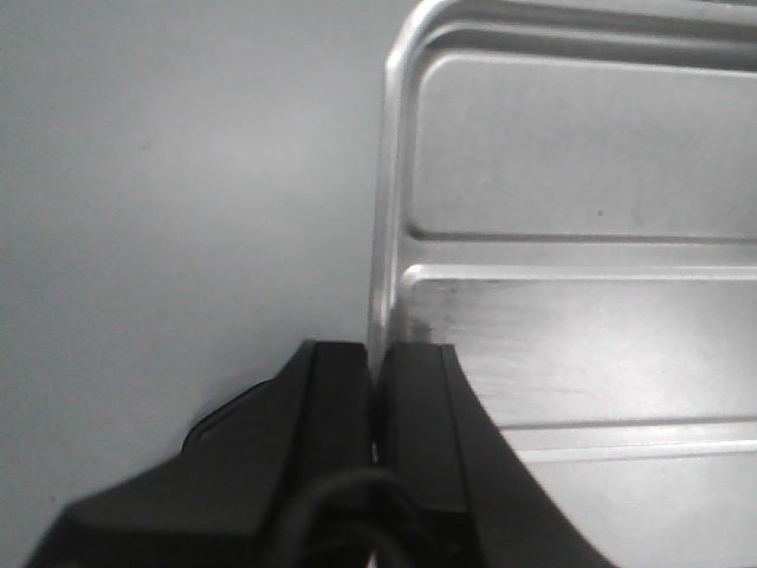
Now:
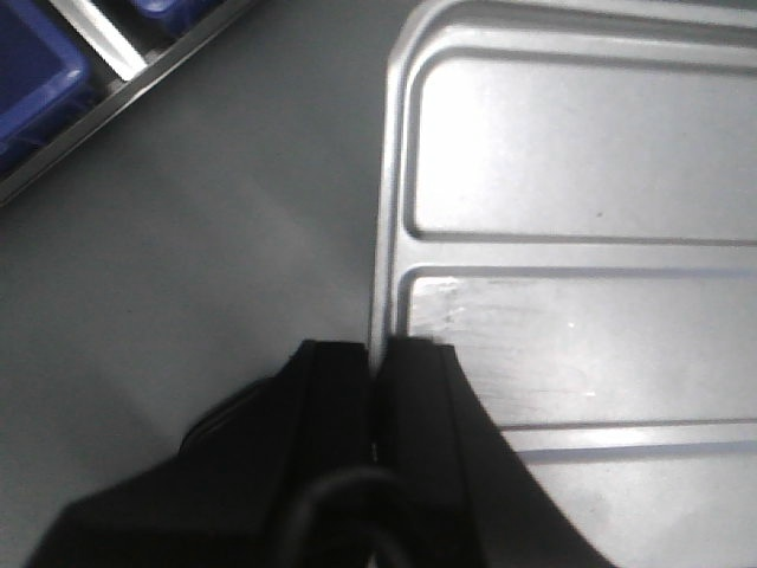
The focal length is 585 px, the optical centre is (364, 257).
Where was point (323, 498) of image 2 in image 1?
on the gripper
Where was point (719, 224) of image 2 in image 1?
[718, 220]
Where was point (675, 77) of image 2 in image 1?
[674, 73]
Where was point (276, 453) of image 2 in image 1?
on the gripper
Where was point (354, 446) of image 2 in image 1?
on the gripper
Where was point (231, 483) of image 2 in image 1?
on the gripper
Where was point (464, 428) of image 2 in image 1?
on the gripper
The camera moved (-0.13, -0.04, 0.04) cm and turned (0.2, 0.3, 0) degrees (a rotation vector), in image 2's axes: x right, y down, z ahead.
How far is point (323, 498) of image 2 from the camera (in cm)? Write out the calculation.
Match in image 1: it moves with the camera, so can't triangulate
Estimated depth ≈ 7.1 cm
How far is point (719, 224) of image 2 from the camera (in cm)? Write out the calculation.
Match in image 1: (718, 220)
Lens distortion: small
With the camera's turn undone = (718, 220) rotated by (-0.2, -0.3, 0) degrees = (714, 222)
Shift in x = 714 − 719 = -5 px, too small to triangulate
Estimated depth ≈ 16.3 cm
